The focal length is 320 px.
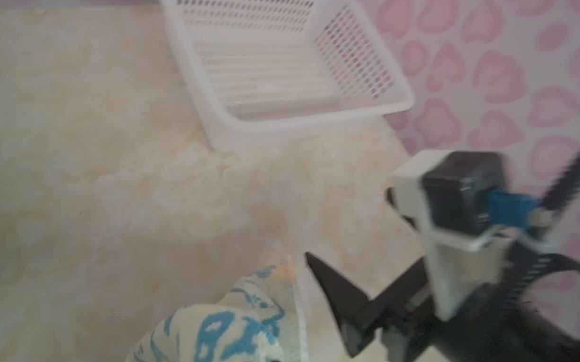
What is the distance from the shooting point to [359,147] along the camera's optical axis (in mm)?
566

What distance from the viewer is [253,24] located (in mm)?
530

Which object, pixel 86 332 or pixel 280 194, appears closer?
pixel 86 332

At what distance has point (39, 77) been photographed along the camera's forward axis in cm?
34.2

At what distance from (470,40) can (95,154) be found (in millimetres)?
604

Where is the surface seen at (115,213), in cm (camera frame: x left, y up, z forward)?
(18.5, -3.2, 31.9)

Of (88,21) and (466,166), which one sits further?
(88,21)

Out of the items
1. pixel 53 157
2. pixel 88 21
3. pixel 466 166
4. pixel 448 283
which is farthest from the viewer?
pixel 88 21

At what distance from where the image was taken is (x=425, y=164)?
0.174 meters

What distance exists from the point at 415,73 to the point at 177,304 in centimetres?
58.3

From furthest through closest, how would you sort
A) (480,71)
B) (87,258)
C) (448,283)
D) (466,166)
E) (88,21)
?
(480,71) → (88,21) → (87,258) → (448,283) → (466,166)

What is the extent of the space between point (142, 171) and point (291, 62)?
32.6 cm

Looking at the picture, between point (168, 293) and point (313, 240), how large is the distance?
19.9 cm

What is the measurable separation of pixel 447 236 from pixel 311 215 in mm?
283

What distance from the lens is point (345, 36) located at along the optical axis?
1.869 ft

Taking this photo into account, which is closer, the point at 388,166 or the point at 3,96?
the point at 3,96

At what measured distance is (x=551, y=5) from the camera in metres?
0.504

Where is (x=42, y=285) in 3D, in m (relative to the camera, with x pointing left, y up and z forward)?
(0.221, -0.088, 0.261)

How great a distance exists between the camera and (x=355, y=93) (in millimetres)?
566

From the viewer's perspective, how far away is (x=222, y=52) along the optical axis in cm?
49.1

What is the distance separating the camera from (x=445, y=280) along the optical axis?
0.192m

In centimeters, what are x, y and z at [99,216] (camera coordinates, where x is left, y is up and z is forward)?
(19.6, -3.4, 30.9)

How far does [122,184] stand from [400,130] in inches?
22.34
